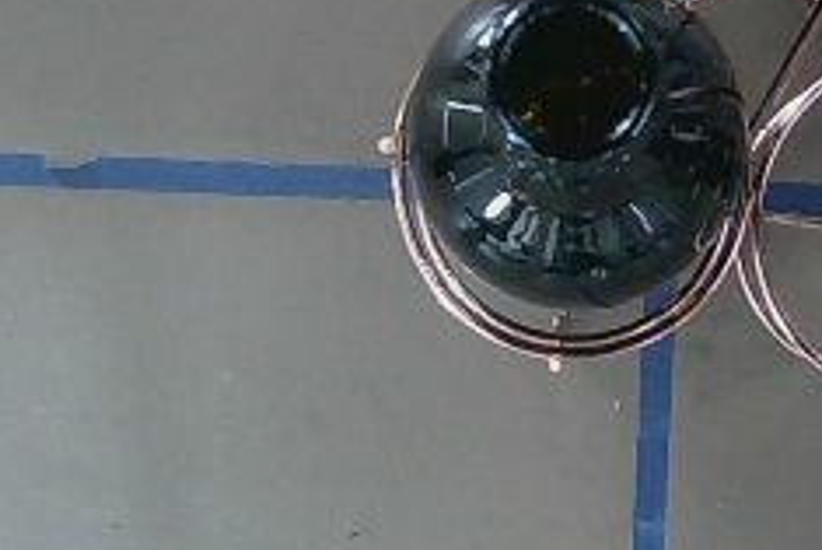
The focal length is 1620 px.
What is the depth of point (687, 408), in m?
0.503
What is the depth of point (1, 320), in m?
0.499
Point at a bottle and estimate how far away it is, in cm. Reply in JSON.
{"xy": [571, 117], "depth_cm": 24.2}
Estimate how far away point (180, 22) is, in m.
0.487
